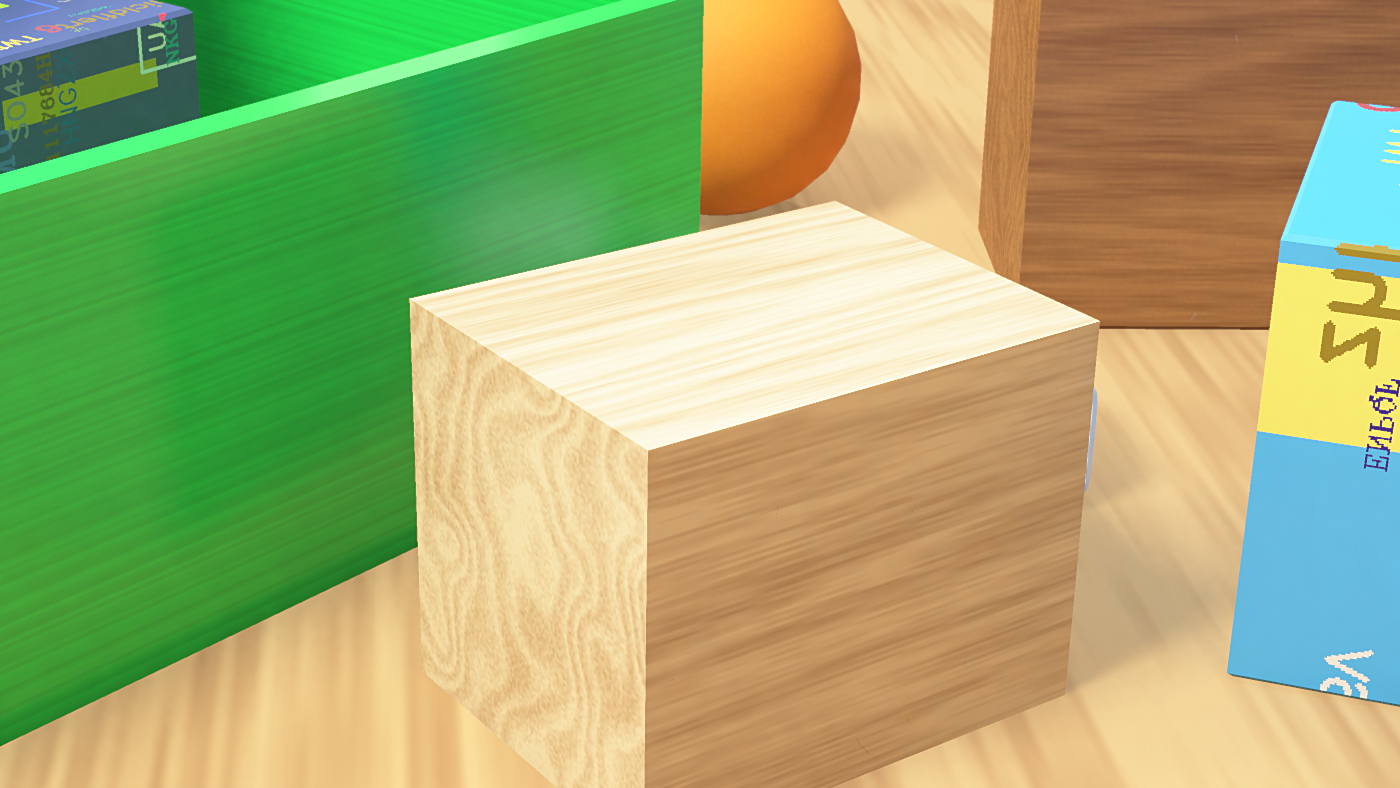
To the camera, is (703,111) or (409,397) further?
(703,111)

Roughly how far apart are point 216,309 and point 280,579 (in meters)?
0.05

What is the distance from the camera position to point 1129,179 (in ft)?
1.46

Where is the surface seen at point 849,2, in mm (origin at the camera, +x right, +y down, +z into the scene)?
(42, -110, 674)

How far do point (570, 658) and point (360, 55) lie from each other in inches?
6.83

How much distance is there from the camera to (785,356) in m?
0.30

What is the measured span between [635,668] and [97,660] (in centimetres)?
8.4

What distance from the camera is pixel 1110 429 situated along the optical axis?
41.5cm

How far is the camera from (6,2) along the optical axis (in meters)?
0.39

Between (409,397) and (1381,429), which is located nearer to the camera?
(1381,429)

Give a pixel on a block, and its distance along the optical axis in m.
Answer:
(748, 502), 0.285 m

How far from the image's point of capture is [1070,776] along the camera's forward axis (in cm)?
31.5

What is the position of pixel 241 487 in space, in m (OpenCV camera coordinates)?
(-0.065, 0.013, 0.338)

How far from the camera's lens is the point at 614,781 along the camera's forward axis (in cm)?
29.7

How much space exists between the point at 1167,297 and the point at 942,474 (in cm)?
16.3

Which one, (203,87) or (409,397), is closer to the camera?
(409,397)

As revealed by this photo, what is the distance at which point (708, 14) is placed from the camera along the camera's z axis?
0.48m

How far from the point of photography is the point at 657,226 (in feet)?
1.30
